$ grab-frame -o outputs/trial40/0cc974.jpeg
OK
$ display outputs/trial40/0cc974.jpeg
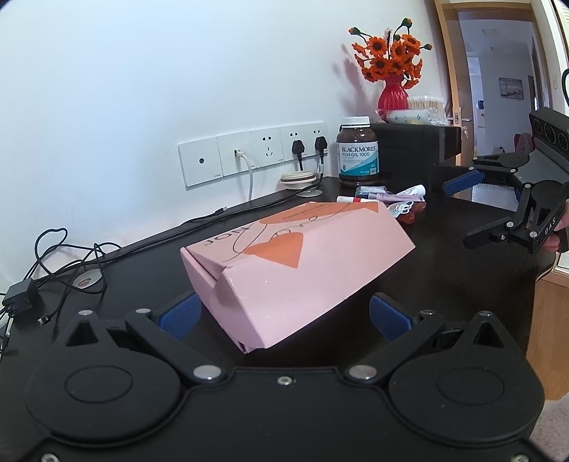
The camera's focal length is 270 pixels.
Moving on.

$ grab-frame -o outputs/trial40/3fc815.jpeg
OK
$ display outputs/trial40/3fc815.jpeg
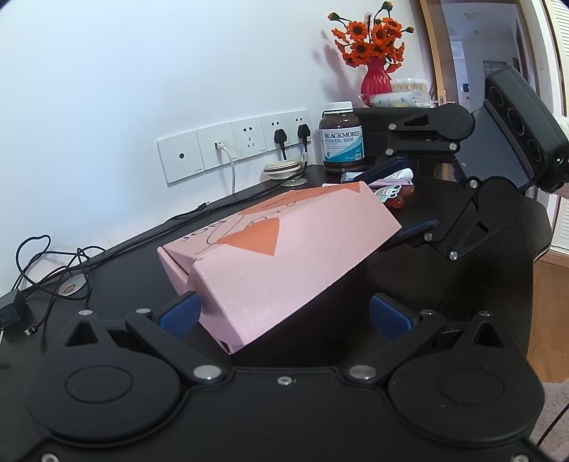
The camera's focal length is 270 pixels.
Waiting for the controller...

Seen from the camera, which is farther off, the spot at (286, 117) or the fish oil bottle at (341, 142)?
spot at (286, 117)
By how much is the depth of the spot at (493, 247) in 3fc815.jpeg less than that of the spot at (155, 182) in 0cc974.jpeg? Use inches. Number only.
8.9
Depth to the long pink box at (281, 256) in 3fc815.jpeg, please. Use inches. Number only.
6.6
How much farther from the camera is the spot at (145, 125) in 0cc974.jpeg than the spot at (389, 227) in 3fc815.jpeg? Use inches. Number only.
8.3
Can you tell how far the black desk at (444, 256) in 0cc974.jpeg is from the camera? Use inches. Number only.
11.3
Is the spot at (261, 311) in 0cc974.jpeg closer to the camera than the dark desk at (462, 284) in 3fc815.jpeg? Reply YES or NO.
YES
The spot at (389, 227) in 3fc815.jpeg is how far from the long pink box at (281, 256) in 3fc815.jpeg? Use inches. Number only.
4.2
